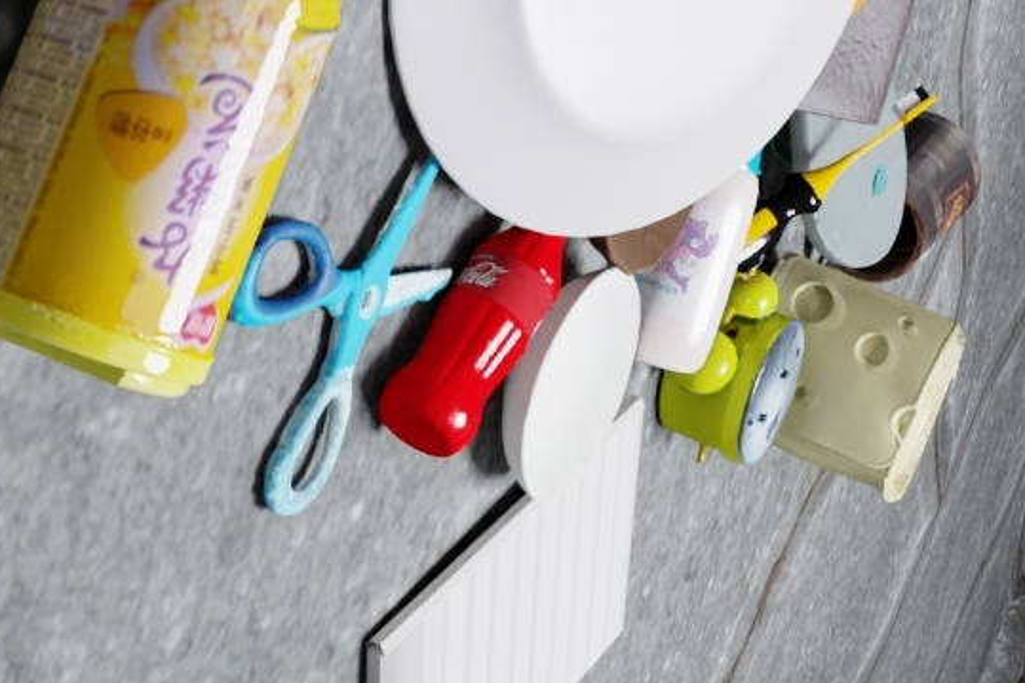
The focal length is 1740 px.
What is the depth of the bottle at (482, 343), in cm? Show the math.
Edge pixels: (537, 232), (410, 447)
True size parallel to the image plane ≈ 9.3 cm
Size in pixels = sqrt((537 - 410)^2 + (447 - 232)^2) = 250 px
Depth = focal length * true size / size in pixels = 1740 * 9.3 / 250 = 64.7 cm
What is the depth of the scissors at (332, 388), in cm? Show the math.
Edge pixels: (437, 177), (260, 471)
True size parallel to the image plane ≈ 11.3 cm
Size in pixels = sqrt((437 - 260)^2 + (471 - 177)^2) = 343 px
Depth = focal length * true size / size in pixels = 1740 * 11.3 / 343 = 57.3 cm
